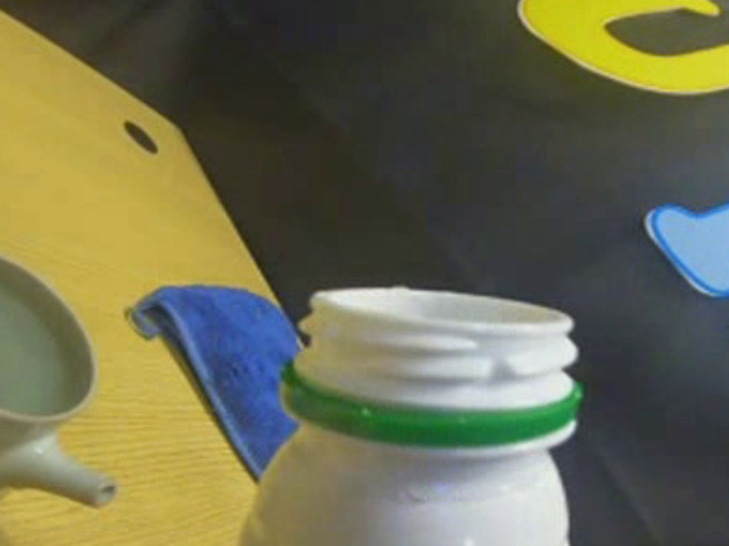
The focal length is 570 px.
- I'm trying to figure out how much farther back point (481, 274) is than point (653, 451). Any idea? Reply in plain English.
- Close to 9 cm.
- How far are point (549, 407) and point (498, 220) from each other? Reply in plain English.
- About 47 cm apart.
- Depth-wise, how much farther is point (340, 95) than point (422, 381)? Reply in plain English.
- 53 cm farther.
